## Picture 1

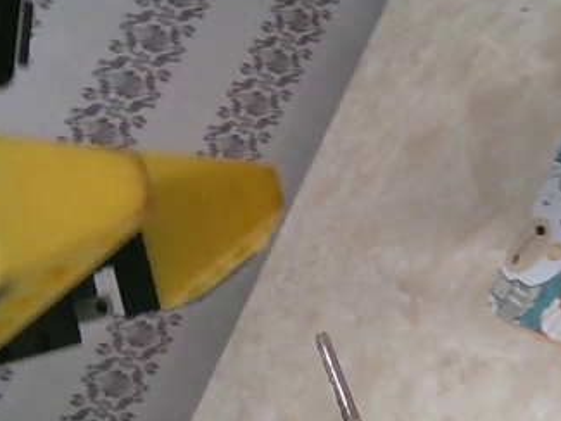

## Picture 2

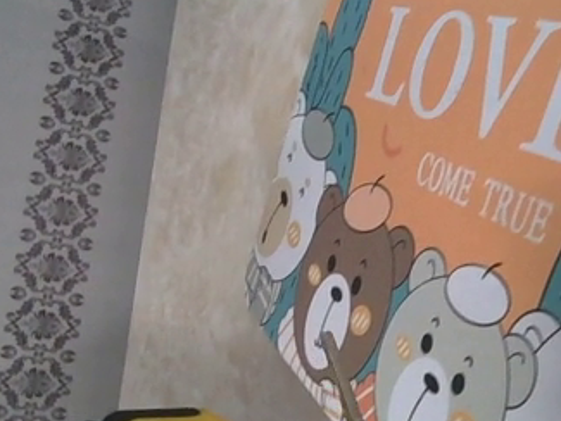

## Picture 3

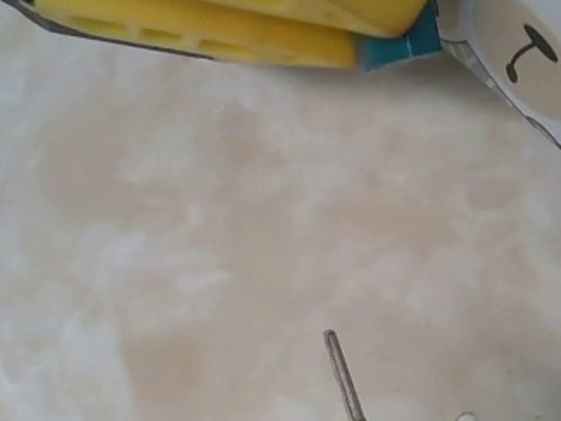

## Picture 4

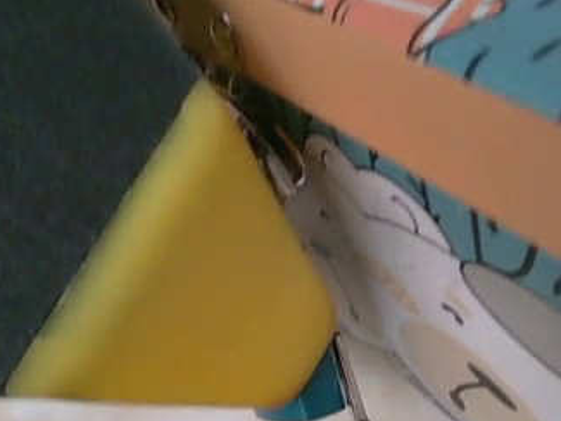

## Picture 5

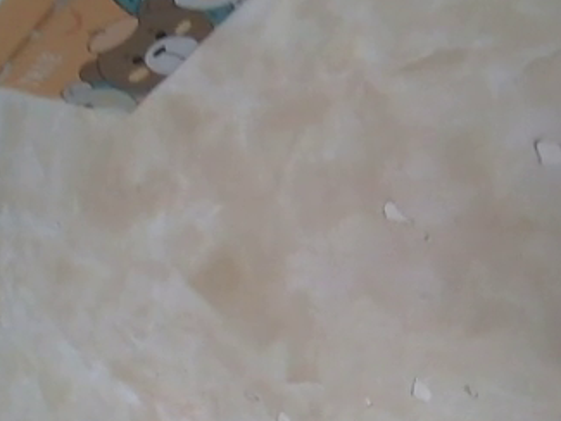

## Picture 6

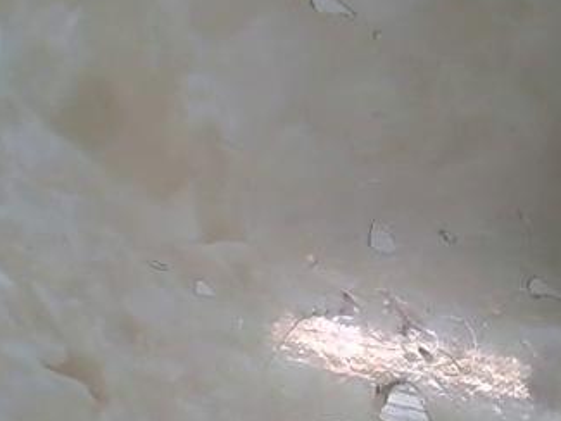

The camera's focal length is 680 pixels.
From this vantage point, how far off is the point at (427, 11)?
Approximately 14 centimetres.
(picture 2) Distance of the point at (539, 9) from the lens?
Approximately 13 centimetres.
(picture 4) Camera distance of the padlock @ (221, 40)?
Approximately 9 centimetres.
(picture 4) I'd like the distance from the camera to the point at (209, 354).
Approximately 8 centimetres.
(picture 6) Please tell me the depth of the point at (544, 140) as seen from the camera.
Approximately 13 centimetres.
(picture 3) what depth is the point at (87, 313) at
Approximately 19 centimetres.
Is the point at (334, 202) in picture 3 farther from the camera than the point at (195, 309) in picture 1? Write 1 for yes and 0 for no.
0
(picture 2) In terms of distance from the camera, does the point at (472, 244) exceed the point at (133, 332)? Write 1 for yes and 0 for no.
0
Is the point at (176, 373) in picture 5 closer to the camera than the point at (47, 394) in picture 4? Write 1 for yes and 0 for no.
0
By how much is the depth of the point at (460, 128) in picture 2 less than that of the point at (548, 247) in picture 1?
13 centimetres.
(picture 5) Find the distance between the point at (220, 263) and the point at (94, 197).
Approximately 8 centimetres.
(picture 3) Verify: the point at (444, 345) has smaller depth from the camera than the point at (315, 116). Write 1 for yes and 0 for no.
1
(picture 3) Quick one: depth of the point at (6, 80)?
Approximately 26 centimetres.
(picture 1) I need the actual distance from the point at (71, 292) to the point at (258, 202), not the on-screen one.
Approximately 8 centimetres.
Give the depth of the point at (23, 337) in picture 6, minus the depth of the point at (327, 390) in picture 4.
13 centimetres.
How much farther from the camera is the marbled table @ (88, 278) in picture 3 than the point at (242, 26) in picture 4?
11 centimetres.
